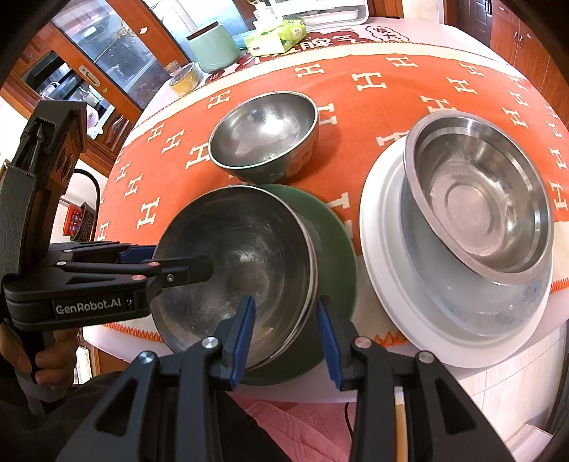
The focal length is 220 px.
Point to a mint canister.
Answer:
[213, 46]

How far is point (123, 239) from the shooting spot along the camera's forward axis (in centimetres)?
28.6

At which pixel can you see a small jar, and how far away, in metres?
(185, 80), 0.370 metres

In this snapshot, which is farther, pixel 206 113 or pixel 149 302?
pixel 206 113

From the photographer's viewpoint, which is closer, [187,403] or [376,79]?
[187,403]

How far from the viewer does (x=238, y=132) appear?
0.673ft

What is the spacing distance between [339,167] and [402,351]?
6.92 inches

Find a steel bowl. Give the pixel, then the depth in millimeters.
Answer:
[242,256], 160 millimeters

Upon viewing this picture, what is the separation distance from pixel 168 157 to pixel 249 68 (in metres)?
0.26

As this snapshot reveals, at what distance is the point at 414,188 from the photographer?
0.12m

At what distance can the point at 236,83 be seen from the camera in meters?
0.34

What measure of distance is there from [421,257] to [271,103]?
20.5 cm

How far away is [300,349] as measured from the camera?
14.8 centimetres

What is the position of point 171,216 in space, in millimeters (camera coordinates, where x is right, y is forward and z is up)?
(-150, 257, 37)

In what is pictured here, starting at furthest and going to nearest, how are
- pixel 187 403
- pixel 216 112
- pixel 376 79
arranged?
1. pixel 216 112
2. pixel 376 79
3. pixel 187 403

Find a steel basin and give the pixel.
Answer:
[480,199]

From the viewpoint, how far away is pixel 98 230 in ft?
1.11

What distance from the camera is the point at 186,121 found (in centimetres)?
33.8

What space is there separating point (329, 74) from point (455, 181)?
0.26 m

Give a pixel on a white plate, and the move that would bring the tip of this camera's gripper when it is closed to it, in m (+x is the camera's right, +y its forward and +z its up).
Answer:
(384,249), offset (0.073, 0.022, 0.033)

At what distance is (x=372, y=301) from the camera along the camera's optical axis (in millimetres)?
154

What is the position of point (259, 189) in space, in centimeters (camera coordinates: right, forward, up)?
(-1.6, 13.3, 3.4)

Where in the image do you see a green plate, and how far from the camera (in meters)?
(334, 249), 0.164 meters
